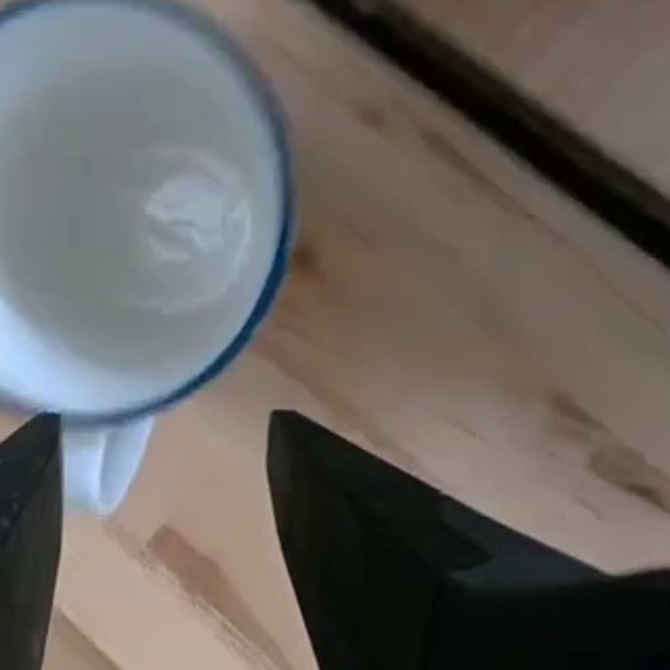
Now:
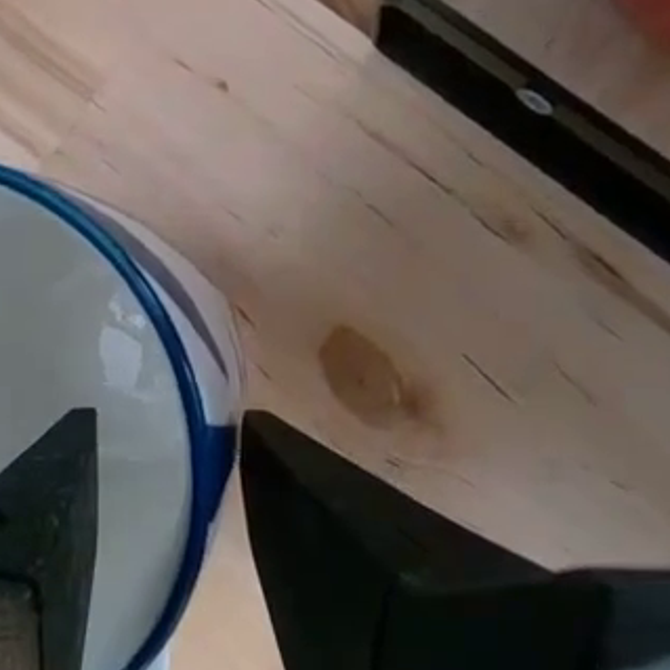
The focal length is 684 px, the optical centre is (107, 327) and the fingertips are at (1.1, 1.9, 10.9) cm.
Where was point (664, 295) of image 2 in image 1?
[482, 160]
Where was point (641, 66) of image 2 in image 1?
out of view
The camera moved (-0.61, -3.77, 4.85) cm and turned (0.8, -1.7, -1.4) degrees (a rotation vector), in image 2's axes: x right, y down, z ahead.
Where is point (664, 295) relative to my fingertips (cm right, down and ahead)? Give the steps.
Same point in image 1: (482, 160)
Lens distortion: small
With the camera's turn undone = (482, 160) rotated by (-0.8, 1.7, 1.4) degrees = (512, 177)
Parallax in x = 512 − 664 = -152 px
Pixels from centre = 512 − 107 = 405 px
Depth = (focal length × move right − pixels from centre × move ahead) ÷ parallax = (684 × (-0.61) − 405 × 4.85) ÷ (-152) = (-417.24 − 1964.25) ÷ (-152) = -2381.49 ÷ (-152) = 15.7 cm
Right of the camera ≈ 13.0 cm
Down from the camera ≈ -0.8 cm
From the fingertips = (right, down, depth) − fingertips = (13.0, -0.8, 15.7) − (1.1, 1.9, 10.9) = (11.9, -2.7, 4.8) cm
Is that point where the fingertips would close? no
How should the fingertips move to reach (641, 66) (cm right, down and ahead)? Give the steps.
Same point in image 1: out of view, so can't triangulate
Estimated depth ≈ 15.2 cm
Right of the camera ≈ 12.0 cm
Down from the camera ≈ -5.9 cm
From the fingertips = (right, down, depth) − fingertips = (12.0, -5.9, 15.2) − (1.1, 1.9, 10.9) = (10.9, -7.8, 4.3) cm
Is that point where the fingertips would close? no
